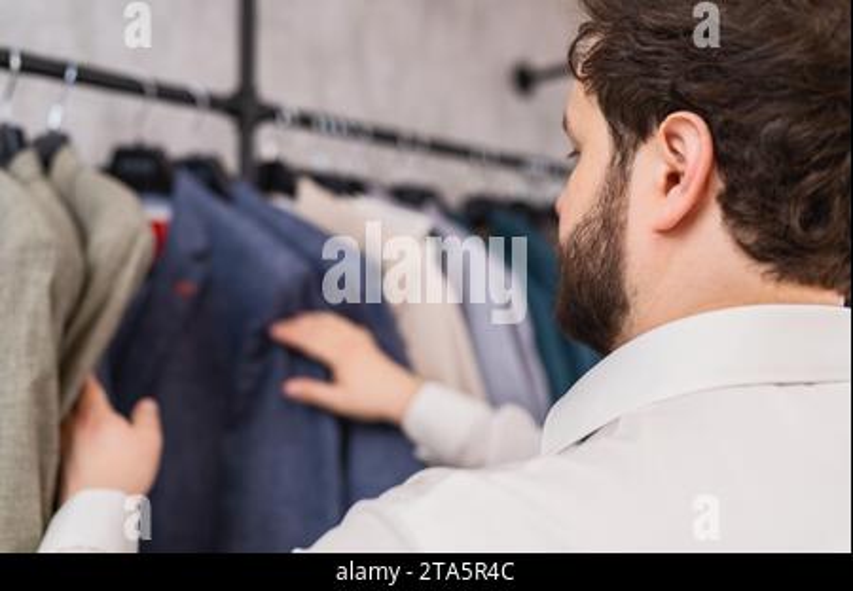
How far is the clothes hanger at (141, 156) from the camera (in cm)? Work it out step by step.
Edge pixels: (154, 82), (113, 177)
Physical size ≈ 9.6 cm
Apparent size = √((154 - 113)² + (177 - 82)²) = 103 px
Focal length ≈ 960 px
Depth = focal length · physical size / apparent size = 960 · 9.6 / 103 = 89.5 cm
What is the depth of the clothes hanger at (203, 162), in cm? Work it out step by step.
Edge pixels: (206, 93), (228, 200)
Physical size ≈ 10.7 cm
Apparent size = √((228 - 206)² + (200 - 93)²) = 109 px
Depth = focal length · physical size / apparent size = 960 · 10.7 / 109 = 94.2 cm
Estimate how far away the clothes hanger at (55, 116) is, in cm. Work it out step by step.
Edge pixels: (78, 68), (38, 157)
Physical size ≈ 7.9 cm
Apparent size = √((78 - 38)² + (157 - 68)²) = 98 px
Depth = focal length · physical size / apparent size = 960 · 7.9 / 98 = 77.4 cm
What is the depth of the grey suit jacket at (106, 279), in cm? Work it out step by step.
Edge pixels: (56, 154), (68, 409)
Physical size ≈ 18.0 cm
Apparent size = √((68 - 56)² + (409 - 154)²) = 255 px
Depth = focal length · physical size / apparent size = 960 · 18.0 / 255 = 67.8 cm
